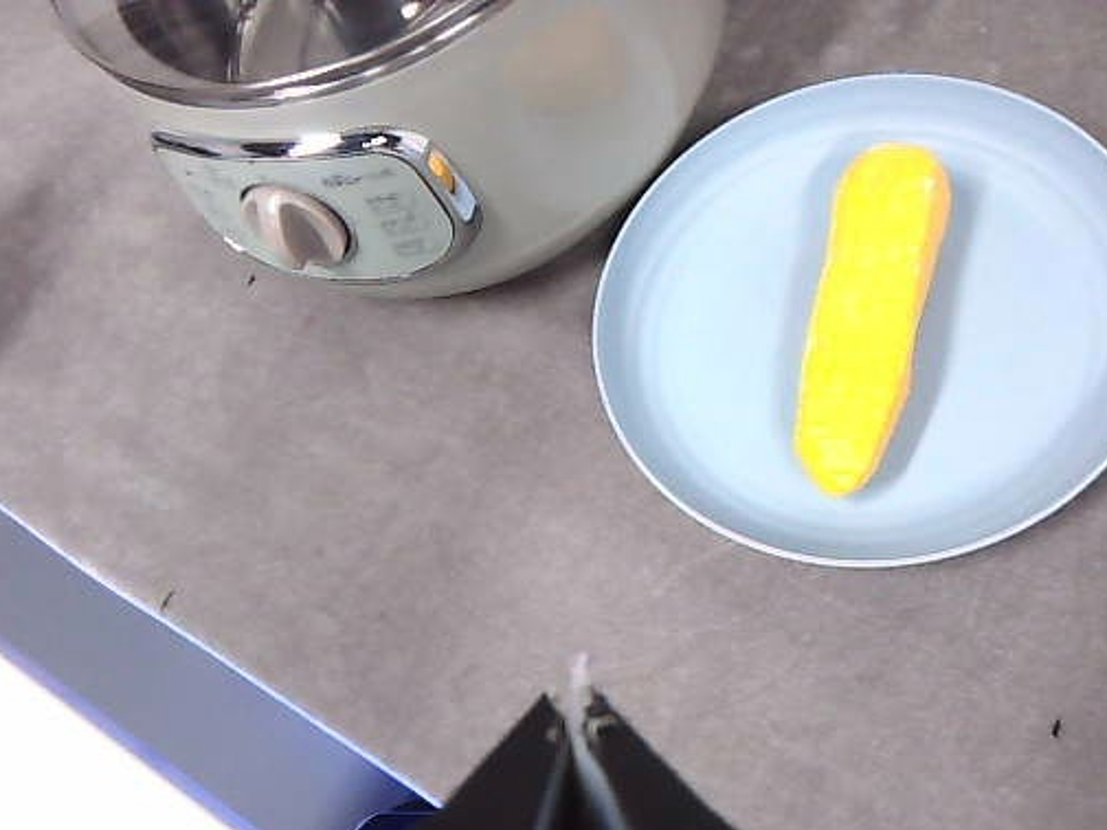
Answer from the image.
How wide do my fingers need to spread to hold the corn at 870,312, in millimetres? The corn at 870,312: about 37 mm.
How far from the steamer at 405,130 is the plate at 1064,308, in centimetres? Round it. Just about 24 cm.
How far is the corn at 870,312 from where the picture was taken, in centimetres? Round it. Close to 34 cm.
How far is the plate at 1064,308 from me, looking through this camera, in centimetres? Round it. Around 36 cm.
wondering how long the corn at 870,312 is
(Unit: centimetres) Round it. 13 cm end to end.
